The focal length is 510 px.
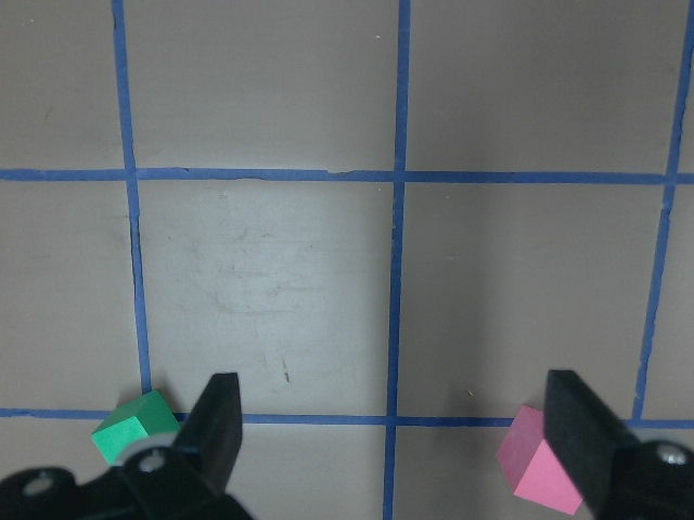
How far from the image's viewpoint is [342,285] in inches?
18.56

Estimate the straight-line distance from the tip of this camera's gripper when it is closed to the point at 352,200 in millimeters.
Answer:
309

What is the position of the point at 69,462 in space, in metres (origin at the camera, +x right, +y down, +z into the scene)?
(-0.290, 0.207, 0.513)

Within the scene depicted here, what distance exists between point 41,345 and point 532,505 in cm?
51.3

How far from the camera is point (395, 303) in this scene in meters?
0.47

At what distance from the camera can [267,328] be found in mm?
481

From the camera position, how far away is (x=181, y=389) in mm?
496

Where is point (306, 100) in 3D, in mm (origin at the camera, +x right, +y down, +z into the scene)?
(-42, -136, 436)

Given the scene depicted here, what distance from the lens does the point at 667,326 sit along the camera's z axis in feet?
1.56

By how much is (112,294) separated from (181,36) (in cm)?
24.1

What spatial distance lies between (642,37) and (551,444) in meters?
0.41

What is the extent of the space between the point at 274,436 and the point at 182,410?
9.4 cm

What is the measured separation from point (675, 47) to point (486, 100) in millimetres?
162

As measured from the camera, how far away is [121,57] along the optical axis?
43.1 centimetres

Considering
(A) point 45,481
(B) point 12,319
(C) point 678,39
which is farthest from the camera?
(B) point 12,319

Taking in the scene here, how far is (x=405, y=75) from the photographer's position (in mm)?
431

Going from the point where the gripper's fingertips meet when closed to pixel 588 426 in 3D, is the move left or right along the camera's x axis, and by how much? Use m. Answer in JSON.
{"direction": "right", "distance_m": 0.042}

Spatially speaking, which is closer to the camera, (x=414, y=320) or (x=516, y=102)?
(x=516, y=102)

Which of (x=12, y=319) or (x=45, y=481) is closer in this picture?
(x=45, y=481)

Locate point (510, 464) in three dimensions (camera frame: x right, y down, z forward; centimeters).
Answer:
(14.4, 19.2, 47.2)

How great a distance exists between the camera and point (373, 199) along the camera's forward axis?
0.45 m

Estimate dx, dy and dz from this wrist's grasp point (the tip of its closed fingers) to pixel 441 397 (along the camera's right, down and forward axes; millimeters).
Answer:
(72, 96, 334)

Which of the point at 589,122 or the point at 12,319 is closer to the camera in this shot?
the point at 589,122

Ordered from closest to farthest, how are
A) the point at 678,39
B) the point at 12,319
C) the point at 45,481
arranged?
the point at 45,481, the point at 678,39, the point at 12,319

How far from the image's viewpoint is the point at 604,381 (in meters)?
0.49

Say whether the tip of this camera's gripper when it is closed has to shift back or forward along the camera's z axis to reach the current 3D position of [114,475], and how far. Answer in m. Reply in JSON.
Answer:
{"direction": "back", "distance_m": 0.062}

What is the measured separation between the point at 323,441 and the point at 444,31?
395 mm
